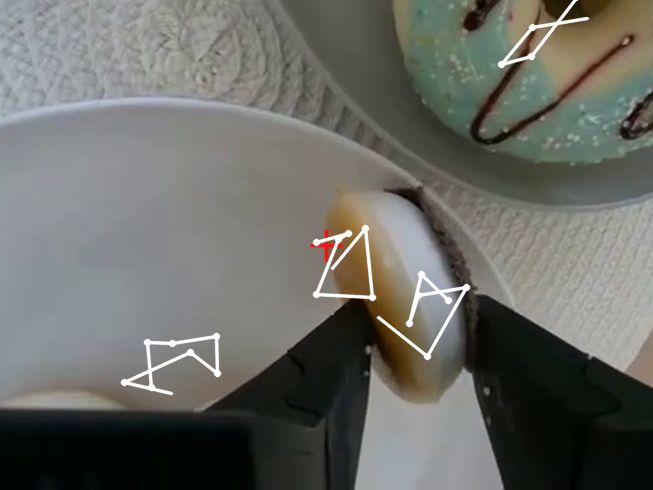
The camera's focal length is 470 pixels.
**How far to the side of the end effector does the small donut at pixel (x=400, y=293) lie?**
Left by 0.003m

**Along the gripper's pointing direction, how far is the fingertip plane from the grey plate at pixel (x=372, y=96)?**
0.024m

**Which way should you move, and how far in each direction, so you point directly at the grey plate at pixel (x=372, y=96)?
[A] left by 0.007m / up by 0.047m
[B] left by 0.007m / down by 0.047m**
[A]

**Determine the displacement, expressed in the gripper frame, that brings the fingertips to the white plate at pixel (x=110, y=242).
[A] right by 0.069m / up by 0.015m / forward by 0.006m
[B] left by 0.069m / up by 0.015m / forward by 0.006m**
[B]

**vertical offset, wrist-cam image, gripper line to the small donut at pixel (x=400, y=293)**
Up by 0.014m

